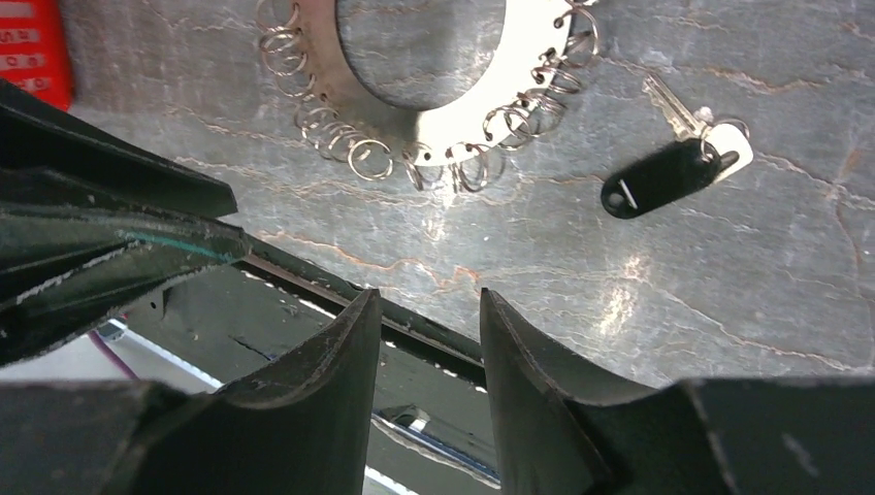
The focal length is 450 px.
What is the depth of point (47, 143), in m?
0.14
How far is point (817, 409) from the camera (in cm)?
3.3
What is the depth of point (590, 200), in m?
0.21
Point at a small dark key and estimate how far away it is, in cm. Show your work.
Position in the image: (676, 172)
Edge pixels: (658, 151), (678, 198)
Span in pixels = √((678 − 658)² + (198 − 151)²) = 51 px
Actual span ≈ 2.2 cm
Distance = focal length × actual span / span in pixels = 450 × 2.2 / 51 = 19.4 cm
